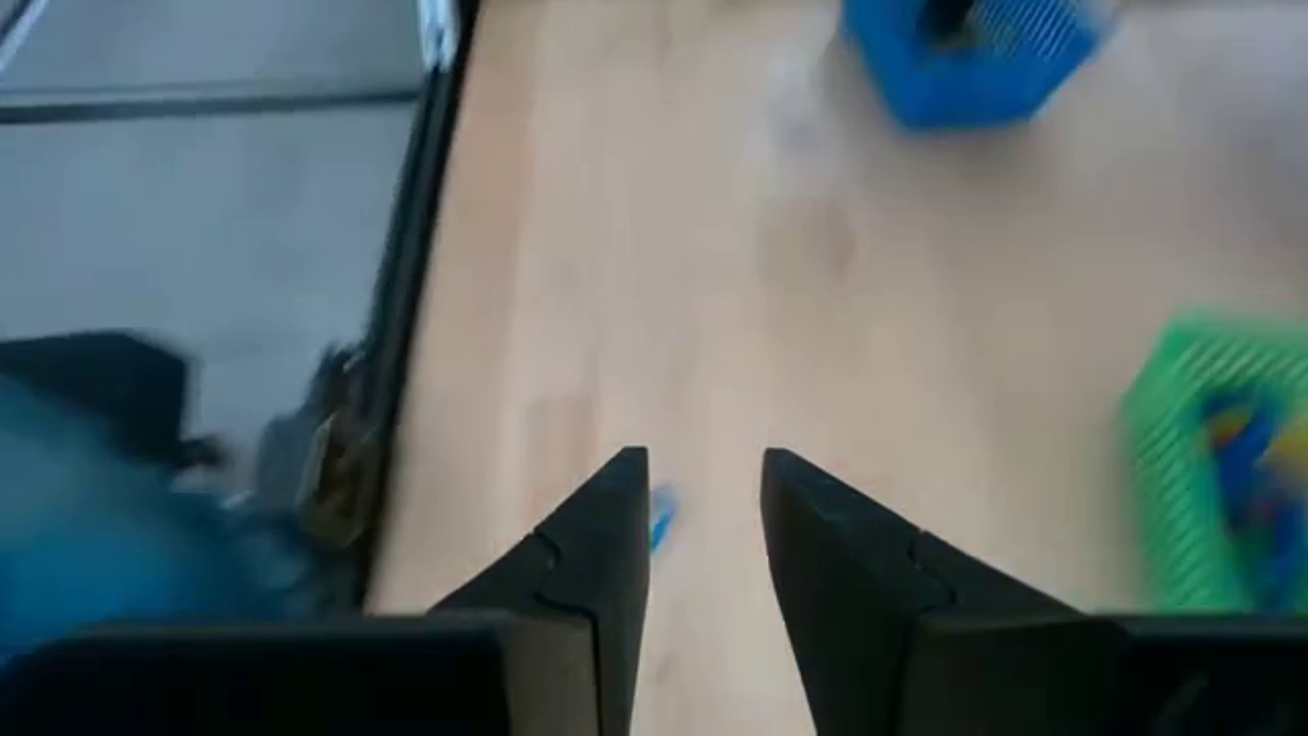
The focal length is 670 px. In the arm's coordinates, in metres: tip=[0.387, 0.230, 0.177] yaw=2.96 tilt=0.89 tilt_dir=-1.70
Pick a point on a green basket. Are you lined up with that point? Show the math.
Green basket: pixel (1215, 354)
Spot straight below the gripper: (709, 642)
Gap right in the picture ≈ 0.221 m
Gap up in the picture ≈ 0.108 m
Picture right, in the arm's axes = (cos(yaw), sin(yaw)) = (cos(2.96), sin(2.96)) = (-0.984, 0.181)
Picture up, in the arm's axes = (-sin(yaw), cos(yaw)) = (-0.181, -0.984)
Move = gap right × picture right + gap up × picture up = 0.221 × (-0.984, 0.181) + 0.108 × (-0.181, -0.984) = (-0.237, -0.066) m
Target = tip + move = (0.387, 0.230) + (-0.237, -0.066) = (0.150, 0.164) m
Length of the move = √((-0.237)² + (-0.066)²) = 0.246 m
Lined up (within 0.02 m)? 0.246 ≥ 0.02, so no
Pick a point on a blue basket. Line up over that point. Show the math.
Blue basket: pixel (977, 84)
Spot straight below the gripper: (709, 642)
Gap right in the picture ≈ 0.165 m
Gap up in the picture ≈ 0.290 m
Picture right, in the arm's axes = (cos(yaw), sin(yaw)) = (cos(2.96), sin(2.96)) = (-0.984, 0.181)
Picture up, in the arm's axes = (-sin(yaw), cos(yaw)) = (-0.181, -0.984)
Move = gap right × picture right + gap up × picture up = 0.165 × (-0.984, 0.181) + 0.290 × (-0.181, -0.984) = (-0.215, -0.255) m
Target = tip + move = (0.387, 0.230) + (-0.215, -0.255) = (0.172, -0.025) m
Length of the move = √((-0.215)² + (-0.255)²) = 0.334 m
Lined up to begin with (within 0.02 m)? 0.334 ≥ 0.02, so no
